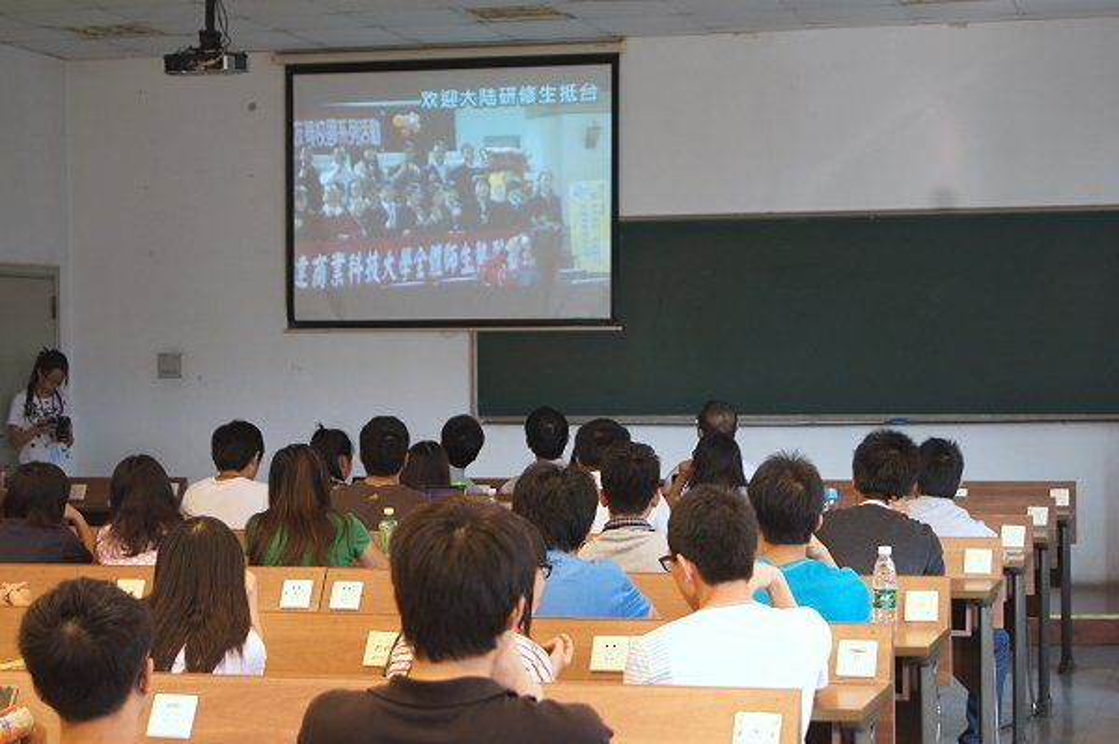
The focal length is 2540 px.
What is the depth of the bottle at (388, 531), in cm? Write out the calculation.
Opposite edges: (393, 507), (382, 551)
Actual size ≈ 15.4 cm
Size in pixels = sqrt((393 - 382)^2 + (551 - 507)^2) = 45 px
Distance from the camera = focal length * actual size / size in pixels = 2540 * 15.4 / 45 = 869.2 cm
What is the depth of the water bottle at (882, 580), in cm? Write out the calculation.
Opposite edges: (885, 545), (883, 623)
Actual size ≈ 20.7 cm
Size in pixels = sqrt((885 - 883)^2 + (623 - 545)^2) = 78 px
Distance from the camera = focal length * actual size / size in pixels = 2540 * 20.7 / 78 = 674.1 cm
